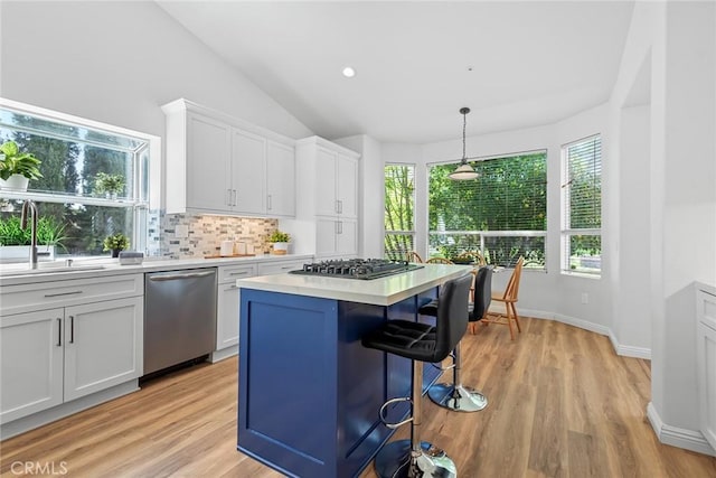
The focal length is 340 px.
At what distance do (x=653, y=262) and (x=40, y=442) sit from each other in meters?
3.87

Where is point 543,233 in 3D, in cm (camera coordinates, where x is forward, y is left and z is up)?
(482, -261, 8)

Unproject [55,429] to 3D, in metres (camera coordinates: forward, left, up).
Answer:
(2.07, 1.83, -1.15)

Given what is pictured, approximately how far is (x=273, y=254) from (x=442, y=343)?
328 cm

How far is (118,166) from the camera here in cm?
322

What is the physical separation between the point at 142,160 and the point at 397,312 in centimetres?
298

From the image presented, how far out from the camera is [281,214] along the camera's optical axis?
437 cm

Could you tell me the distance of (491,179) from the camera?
5199 mm

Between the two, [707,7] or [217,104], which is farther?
[217,104]

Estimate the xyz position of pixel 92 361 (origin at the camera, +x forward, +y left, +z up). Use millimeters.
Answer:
(2297, 1789, -821)

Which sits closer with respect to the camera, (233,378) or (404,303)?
(404,303)

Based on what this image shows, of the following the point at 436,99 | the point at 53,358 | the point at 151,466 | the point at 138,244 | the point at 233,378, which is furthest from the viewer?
the point at 436,99

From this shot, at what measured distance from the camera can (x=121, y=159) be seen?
325 centimetres

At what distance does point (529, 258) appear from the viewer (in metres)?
4.96

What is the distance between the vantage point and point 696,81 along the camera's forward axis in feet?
6.31

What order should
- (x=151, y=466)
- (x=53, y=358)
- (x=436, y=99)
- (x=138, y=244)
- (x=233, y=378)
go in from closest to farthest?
1. (x=151, y=466)
2. (x=53, y=358)
3. (x=233, y=378)
4. (x=138, y=244)
5. (x=436, y=99)

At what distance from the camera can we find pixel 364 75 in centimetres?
400

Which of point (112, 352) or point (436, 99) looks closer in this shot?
point (112, 352)

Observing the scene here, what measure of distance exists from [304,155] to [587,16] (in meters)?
3.21

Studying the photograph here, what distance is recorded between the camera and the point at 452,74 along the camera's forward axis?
3779mm

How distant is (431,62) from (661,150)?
2.33 meters

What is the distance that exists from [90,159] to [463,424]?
366cm

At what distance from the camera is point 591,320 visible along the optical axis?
421 centimetres
